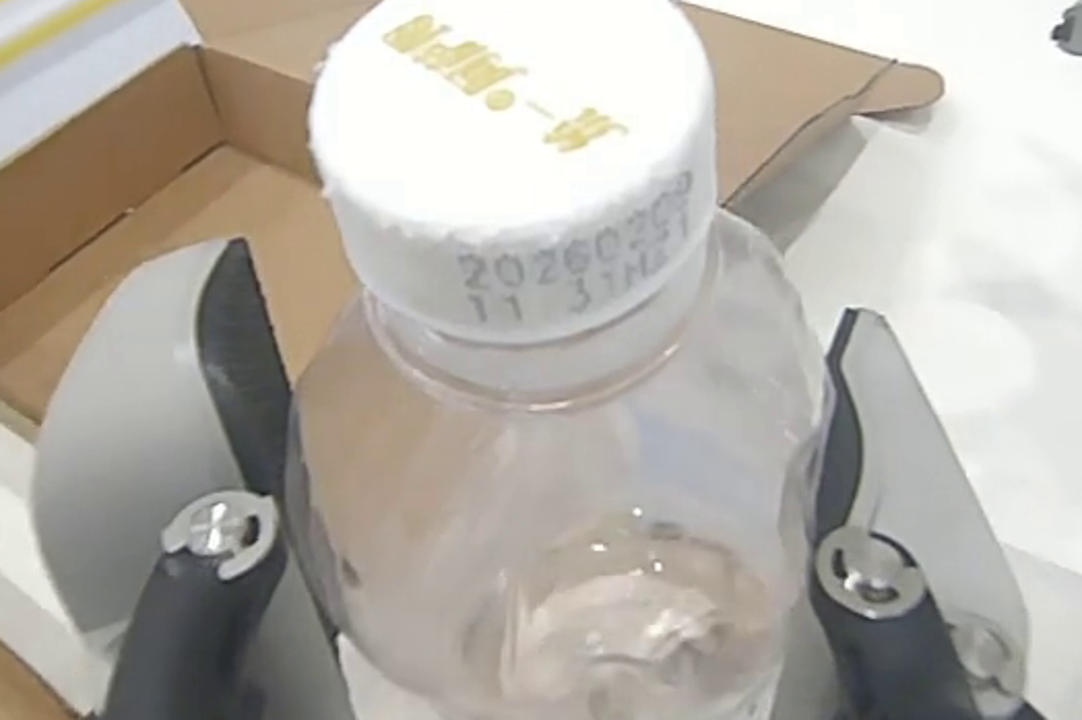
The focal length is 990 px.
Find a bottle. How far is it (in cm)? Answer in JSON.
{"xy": [556, 426], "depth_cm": 10.0}
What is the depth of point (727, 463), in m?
0.11
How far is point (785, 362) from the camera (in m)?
0.12
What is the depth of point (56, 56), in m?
2.23
